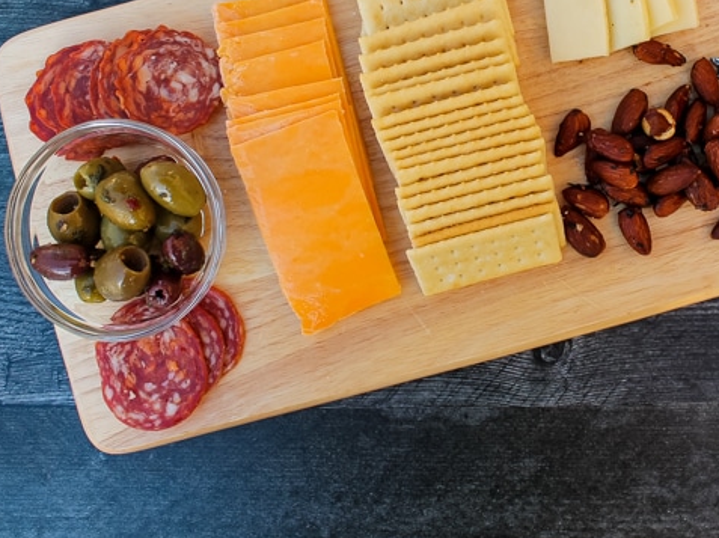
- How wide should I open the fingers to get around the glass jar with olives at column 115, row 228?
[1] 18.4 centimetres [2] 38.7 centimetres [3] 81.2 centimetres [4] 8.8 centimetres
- [4] 8.8 centimetres
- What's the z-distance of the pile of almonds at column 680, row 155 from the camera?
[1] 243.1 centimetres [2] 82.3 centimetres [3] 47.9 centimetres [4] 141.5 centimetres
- [3] 47.9 centimetres
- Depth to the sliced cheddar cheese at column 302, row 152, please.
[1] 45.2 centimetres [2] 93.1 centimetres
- [1] 45.2 centimetres
